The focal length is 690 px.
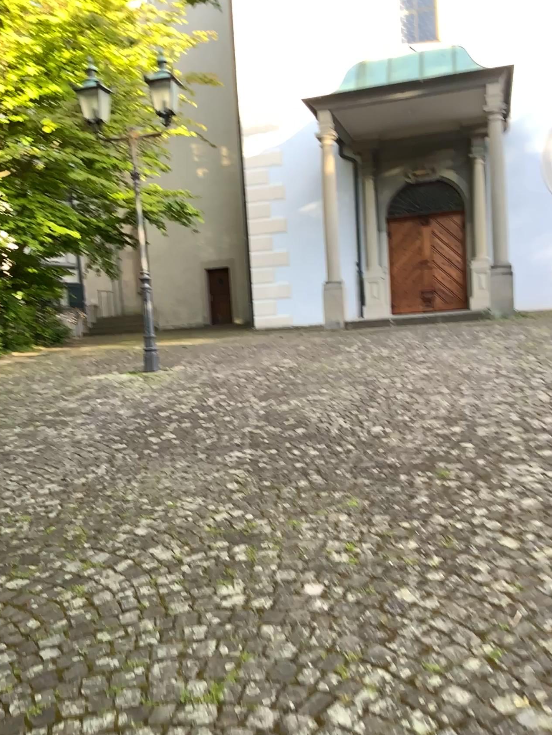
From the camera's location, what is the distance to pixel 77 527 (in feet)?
11.2

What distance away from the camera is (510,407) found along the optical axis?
15.2ft

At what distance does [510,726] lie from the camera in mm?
1695

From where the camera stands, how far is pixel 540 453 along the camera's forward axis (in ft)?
12.3

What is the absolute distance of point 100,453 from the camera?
4868 mm

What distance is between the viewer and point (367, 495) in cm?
344

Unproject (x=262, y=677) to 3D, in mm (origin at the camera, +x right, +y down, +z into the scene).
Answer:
(-38, 904, 2010)

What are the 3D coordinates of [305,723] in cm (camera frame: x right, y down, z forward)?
(8, 92, 179)

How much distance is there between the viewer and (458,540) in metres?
2.79

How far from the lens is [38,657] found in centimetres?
225

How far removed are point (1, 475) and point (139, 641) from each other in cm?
251

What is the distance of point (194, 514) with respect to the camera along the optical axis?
345 centimetres

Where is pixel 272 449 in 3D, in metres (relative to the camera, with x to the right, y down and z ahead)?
(-0.02, 0.53, 4.43)

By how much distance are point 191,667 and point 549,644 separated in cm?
107

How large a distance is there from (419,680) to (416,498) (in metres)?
1.45

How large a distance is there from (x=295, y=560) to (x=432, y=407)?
2403 mm

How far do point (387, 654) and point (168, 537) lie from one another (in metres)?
1.40

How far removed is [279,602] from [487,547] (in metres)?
0.86
